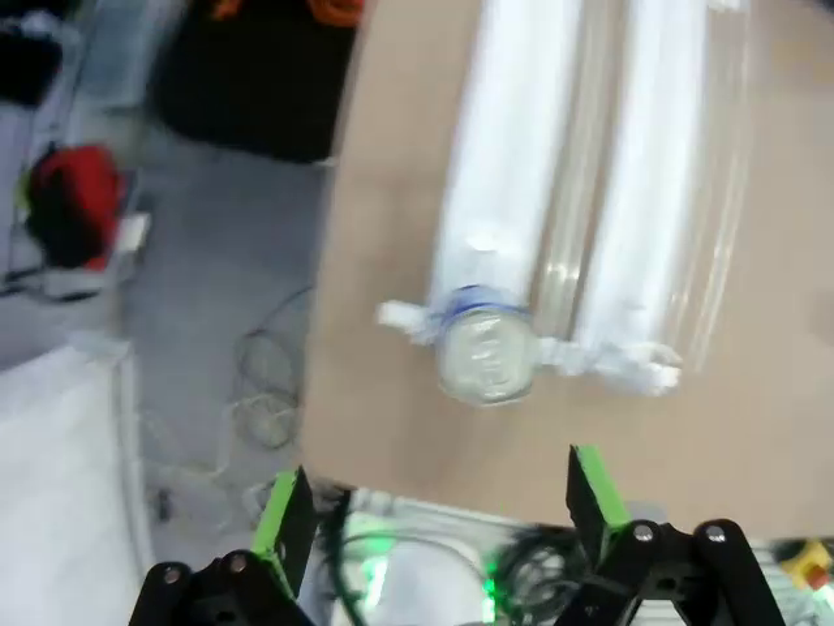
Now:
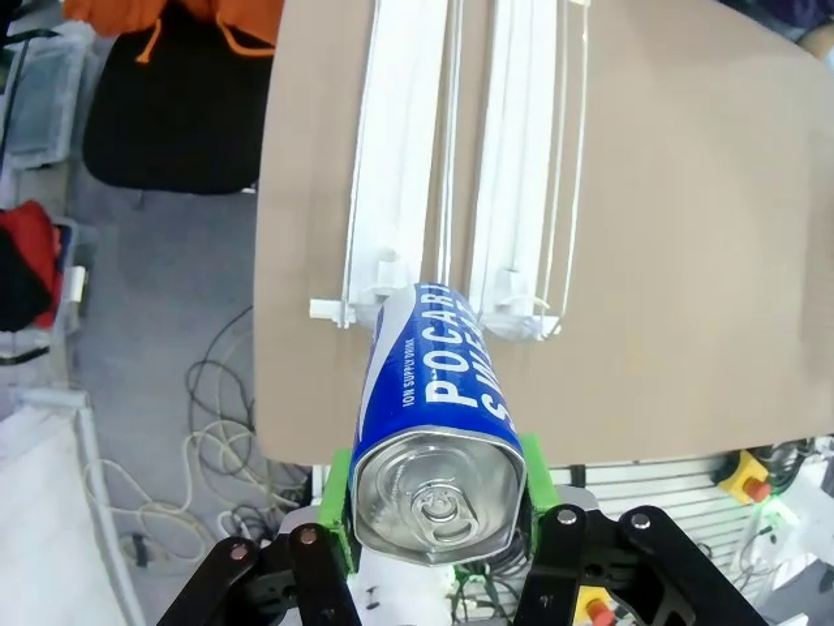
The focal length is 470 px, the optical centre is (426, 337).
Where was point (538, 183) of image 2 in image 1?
[677, 205]
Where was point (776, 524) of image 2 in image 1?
[821, 613]
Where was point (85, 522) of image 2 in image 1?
[110, 472]
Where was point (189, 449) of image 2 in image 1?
[229, 418]
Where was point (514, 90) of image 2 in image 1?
[661, 88]
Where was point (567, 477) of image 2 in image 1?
hidden
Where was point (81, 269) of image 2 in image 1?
[143, 217]
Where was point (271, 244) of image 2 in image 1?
[346, 228]
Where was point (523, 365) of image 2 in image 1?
[621, 418]
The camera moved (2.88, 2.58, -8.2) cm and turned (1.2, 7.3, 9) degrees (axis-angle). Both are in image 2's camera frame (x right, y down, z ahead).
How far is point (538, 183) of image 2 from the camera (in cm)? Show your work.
In image 1: (677, 205)
Lens distortion: too large to triangulate
Depth ≈ 43.7 cm
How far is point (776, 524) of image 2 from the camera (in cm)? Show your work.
In image 1: (821, 613)
Lens distortion: too large to triangulate
Depth ≈ 71.3 cm
